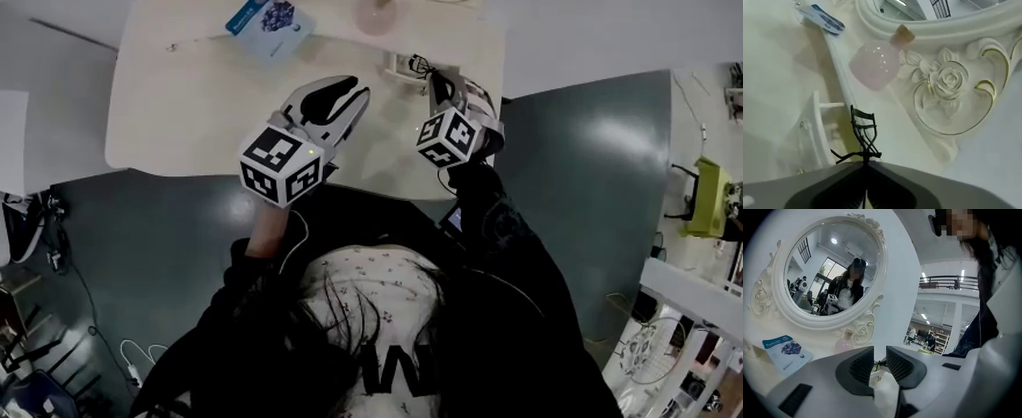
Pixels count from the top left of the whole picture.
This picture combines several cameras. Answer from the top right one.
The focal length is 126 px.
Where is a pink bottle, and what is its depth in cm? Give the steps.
Position in the image: (874, 63)
Endpoints: (870, 41), (898, 69)
Span in pixels = √((898 - 870)² + (69 - 41)²) = 40 px
Actual span ≈ 6.3 cm
Distance = focal length × actual span / span in pixels = 126 × 6.3 / 40 = 19.8 cm
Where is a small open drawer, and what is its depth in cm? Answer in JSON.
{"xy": [815, 129], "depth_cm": 12.0}
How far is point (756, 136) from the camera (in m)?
0.128
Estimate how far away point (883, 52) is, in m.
0.185
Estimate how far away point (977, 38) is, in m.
0.156
